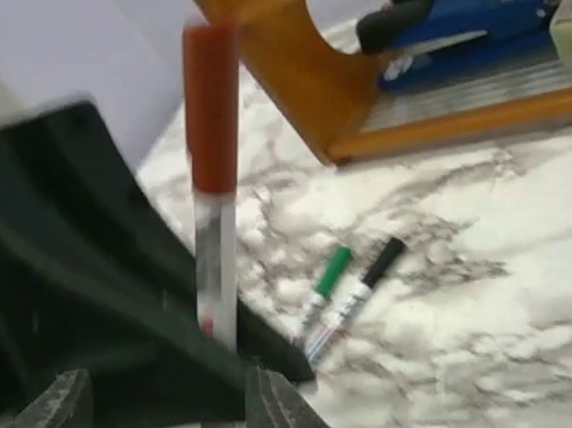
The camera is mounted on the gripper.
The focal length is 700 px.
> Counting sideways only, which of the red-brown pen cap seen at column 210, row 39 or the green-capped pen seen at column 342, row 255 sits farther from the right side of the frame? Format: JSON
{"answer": "the red-brown pen cap"}
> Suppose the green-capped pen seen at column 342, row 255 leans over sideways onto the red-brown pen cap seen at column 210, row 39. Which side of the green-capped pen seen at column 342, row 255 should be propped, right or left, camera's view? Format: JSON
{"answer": "left"}
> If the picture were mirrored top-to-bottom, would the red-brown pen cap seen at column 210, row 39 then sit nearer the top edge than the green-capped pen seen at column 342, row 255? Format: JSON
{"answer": "no"}
